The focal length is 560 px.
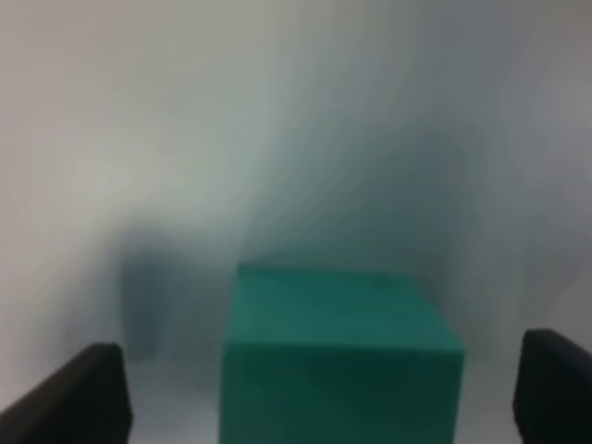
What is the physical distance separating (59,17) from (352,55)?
61 millimetres

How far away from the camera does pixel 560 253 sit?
13.4 centimetres

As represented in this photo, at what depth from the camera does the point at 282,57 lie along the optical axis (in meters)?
0.12

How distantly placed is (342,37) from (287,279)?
55 millimetres

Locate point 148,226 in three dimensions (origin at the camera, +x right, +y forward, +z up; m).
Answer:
(-0.033, 0.126, -0.001)

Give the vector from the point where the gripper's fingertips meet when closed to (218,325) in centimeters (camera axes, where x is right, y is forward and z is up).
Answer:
(-2.1, 1.2, 0.6)

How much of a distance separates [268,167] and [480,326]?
63mm

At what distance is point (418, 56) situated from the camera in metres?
0.12

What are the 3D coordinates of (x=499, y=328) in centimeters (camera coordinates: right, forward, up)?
(4.9, 13.7, -2.5)

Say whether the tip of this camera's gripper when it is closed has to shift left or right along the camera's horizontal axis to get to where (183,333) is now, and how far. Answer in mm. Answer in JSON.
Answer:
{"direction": "left", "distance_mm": 29}

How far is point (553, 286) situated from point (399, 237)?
0.04 m

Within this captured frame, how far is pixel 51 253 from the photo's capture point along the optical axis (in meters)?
0.12

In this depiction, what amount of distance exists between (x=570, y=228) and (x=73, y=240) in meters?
0.11

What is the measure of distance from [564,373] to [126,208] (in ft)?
0.30

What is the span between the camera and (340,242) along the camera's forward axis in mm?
131

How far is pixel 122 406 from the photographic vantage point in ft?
0.38

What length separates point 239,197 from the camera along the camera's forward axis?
0.414 ft

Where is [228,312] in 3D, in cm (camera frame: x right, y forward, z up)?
(-1.6, 13.1, -2.1)

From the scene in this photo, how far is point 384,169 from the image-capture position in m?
0.13

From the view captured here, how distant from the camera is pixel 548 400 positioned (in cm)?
10.5

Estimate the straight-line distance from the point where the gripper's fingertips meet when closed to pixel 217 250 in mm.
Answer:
32
